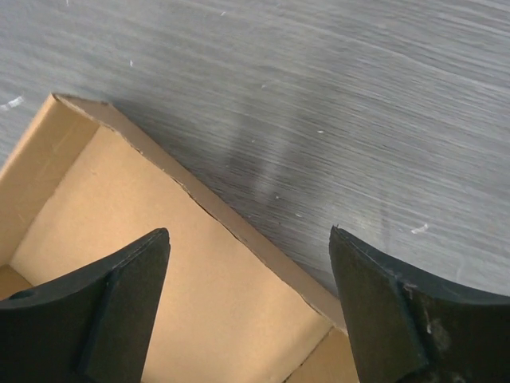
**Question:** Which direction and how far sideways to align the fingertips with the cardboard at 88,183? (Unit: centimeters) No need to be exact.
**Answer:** 13 centimeters to the left.

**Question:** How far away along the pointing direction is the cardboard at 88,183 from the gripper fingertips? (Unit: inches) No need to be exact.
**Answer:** Around 4 inches.

